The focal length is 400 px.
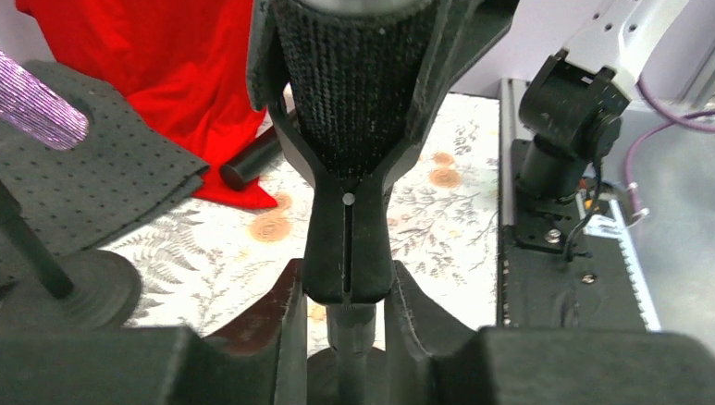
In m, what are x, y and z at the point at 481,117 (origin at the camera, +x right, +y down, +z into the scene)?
(0.188, -0.128, 0.605)

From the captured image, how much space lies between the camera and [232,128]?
0.532 metres

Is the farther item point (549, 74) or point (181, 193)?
point (181, 193)

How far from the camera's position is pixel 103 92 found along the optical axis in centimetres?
48.9

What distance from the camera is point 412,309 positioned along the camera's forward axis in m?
0.093

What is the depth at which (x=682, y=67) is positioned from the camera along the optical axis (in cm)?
62.0

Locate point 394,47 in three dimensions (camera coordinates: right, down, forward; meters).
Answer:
(0.008, -0.033, 0.086)

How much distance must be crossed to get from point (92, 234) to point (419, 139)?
0.410m

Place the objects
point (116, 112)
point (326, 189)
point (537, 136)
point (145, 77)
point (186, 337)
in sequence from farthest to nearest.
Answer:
point (145, 77) > point (116, 112) > point (537, 136) > point (326, 189) > point (186, 337)

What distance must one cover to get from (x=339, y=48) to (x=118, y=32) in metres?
0.593

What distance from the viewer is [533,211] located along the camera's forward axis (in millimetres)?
431

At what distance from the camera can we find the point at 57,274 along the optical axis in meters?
0.321

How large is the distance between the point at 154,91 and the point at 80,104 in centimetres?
9.0

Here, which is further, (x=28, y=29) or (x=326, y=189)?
(x=28, y=29)

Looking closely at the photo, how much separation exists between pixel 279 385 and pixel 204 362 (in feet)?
0.068

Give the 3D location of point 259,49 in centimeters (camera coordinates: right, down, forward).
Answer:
(-2.6, -4.0, 10.5)

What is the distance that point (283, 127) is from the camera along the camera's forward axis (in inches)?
4.84

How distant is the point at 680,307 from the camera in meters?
0.350

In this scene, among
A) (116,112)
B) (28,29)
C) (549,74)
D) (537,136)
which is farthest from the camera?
(28,29)

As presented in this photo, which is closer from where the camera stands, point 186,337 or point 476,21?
point 186,337

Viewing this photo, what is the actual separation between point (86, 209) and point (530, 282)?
46.0cm

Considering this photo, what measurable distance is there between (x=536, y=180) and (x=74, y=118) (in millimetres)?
441

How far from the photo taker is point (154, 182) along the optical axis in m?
0.440
